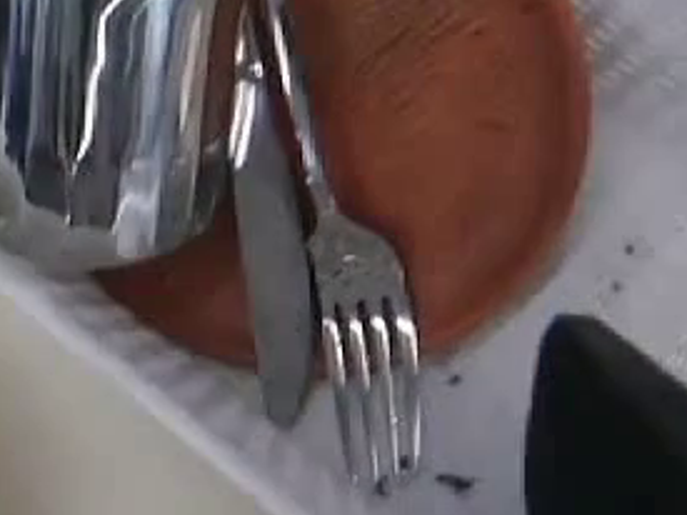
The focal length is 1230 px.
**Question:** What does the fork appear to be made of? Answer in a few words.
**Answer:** Shiny metal

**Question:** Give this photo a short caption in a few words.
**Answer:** Cutlery resting on a round plate

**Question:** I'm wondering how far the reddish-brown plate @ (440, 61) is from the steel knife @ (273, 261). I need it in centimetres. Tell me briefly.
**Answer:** Approximately 6.8 centimeters.

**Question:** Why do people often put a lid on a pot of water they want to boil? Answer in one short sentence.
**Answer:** A lid traps heat, so the water boils sooner.

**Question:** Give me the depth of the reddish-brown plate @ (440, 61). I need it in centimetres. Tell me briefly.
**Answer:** The reddish-brown plate @ (440, 61) sits about 32.2 centimeters away.

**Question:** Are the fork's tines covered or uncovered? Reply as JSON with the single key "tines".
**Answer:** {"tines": "uncovered"}

